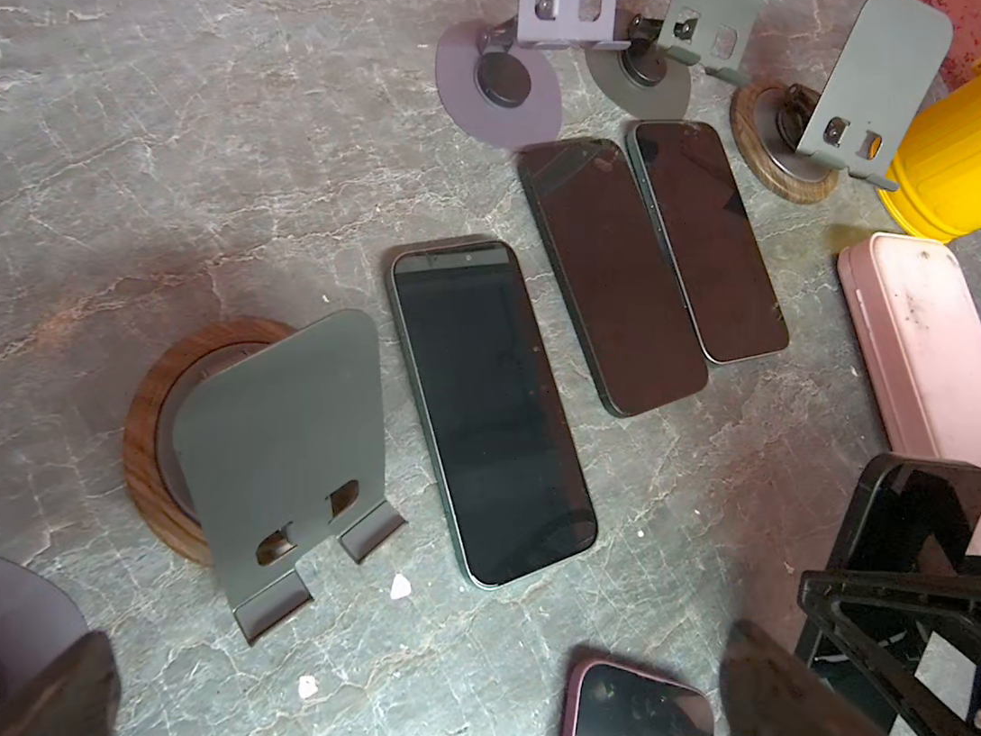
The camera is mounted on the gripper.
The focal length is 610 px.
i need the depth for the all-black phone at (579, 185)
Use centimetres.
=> About 34.5 cm.
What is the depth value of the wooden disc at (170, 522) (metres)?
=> About 0.223 m.
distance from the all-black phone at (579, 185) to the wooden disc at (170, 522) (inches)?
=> About 10.2 in.
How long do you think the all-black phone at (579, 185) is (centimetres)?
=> About 14.8 cm.
